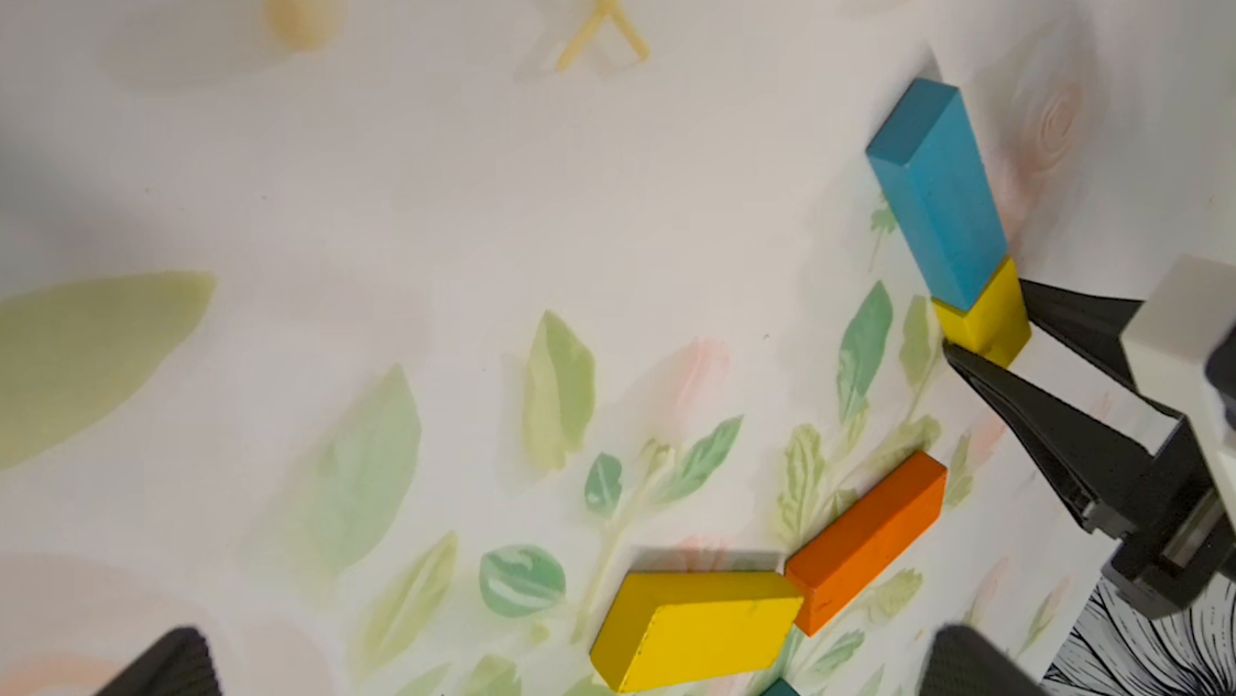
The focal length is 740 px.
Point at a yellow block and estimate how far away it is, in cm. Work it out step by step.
Pixel: (693, 624)
Edge pixels: (696, 573), (696, 680)
Apparent span = 680 − 573 = 107 px
Real span ≈ 3.5 cm
Distance from the camera = focal length × real span ÷ apparent span = 740 × 3.5 ÷ 107 = 24.2 cm
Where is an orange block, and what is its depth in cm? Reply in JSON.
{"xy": [862, 542], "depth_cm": 28.6}
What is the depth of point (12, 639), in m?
0.125
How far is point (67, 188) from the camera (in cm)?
10.8
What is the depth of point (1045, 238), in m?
0.322
